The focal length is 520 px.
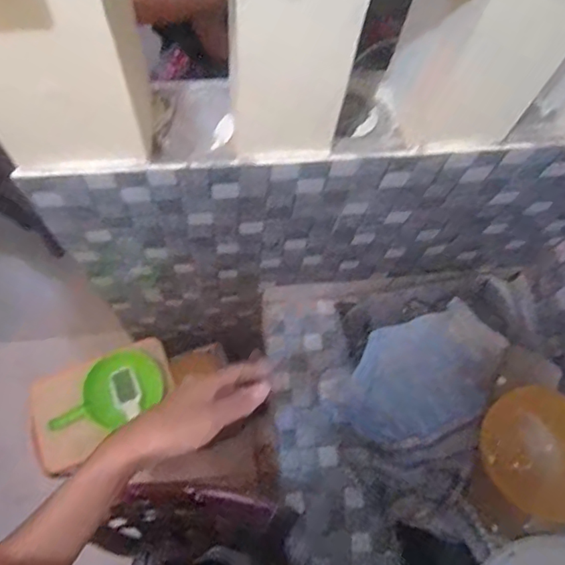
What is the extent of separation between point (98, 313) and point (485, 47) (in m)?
1.816

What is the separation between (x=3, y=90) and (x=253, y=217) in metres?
0.397

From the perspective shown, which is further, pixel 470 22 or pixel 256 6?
pixel 470 22

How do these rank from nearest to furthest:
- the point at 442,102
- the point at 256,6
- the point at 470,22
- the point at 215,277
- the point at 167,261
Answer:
the point at 256,6 → the point at 470,22 → the point at 442,102 → the point at 167,261 → the point at 215,277

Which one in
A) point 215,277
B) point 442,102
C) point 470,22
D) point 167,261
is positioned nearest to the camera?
point 470,22

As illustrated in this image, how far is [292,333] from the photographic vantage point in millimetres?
1238

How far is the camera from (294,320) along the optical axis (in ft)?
4.109

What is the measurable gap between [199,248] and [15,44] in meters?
0.471

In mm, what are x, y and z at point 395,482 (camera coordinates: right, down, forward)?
(223, 398, 1074)

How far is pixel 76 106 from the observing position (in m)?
0.599

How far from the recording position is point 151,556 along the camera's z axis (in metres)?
1.061

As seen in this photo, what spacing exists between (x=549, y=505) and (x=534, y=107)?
69.6 cm

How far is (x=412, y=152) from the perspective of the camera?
28.08 inches

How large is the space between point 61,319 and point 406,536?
5.084 ft

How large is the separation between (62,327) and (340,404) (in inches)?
53.29

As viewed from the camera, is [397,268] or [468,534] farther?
[397,268]

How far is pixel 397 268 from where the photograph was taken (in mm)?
1123

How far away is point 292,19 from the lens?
497mm

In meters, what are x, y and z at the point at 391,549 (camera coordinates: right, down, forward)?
(0.208, 0.513, 1.046)

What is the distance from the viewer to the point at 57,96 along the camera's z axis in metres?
0.579

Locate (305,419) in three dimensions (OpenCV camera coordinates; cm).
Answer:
(4.9, 29.8, 116.0)

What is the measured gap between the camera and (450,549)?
0.998m

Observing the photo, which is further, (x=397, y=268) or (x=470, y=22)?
(x=397, y=268)
